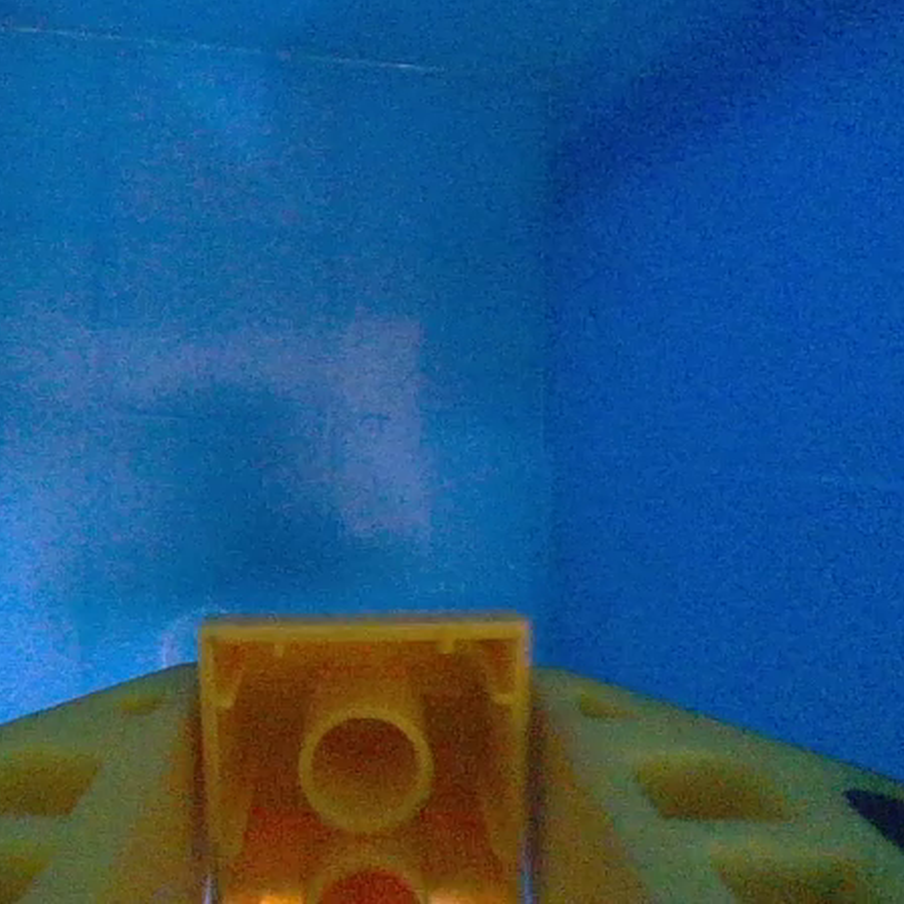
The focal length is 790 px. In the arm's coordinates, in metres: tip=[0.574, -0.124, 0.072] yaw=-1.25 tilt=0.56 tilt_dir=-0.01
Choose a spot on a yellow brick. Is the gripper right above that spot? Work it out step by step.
Yellow brick: at (366, 672)
Spot straight below the gripper: (365, 707)
Error right in the image: about -0.003 m
Error up in the image: about 0.007 m
Image right, in the arm's axes = (cos(yaw), sin(yaw)) = (cos(-1.25), sin(-1.25)) = (0.315, -0.949)
Image up, in the arm's axes = (-sin(yaw), cos(yaw)) = (0.949, 0.315)
Move = error right * image right + error up * image up = -0.003 * (0.315, -0.949) + 0.007 * (0.949, 0.315) = (0.006, 0.005) m
New position = tip + move = (0.574, -0.124) + (0.006, 0.005) = (0.580, -0.119) m
Distance to move = sqrt(0.006^2 + 0.005^2) = 0.008 m
Lined up (within 0.02 m)? 0.008 < 0.02, so yes
